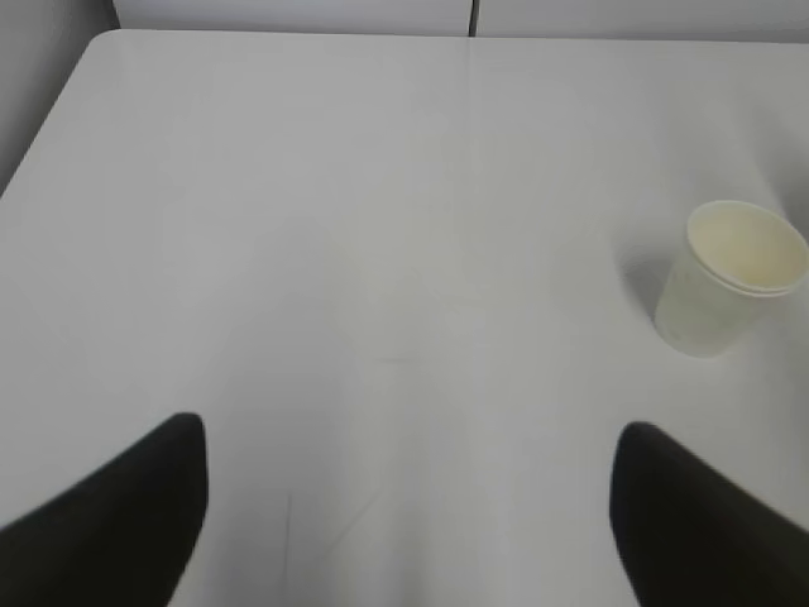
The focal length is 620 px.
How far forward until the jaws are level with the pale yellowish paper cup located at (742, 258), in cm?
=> 28.3 cm forward.
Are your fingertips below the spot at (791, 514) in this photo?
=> No.
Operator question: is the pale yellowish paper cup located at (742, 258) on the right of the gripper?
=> yes
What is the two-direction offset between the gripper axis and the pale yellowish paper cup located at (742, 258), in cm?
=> 21.3 cm right / 5.8 cm down.
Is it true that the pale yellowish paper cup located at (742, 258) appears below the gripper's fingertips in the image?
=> No.
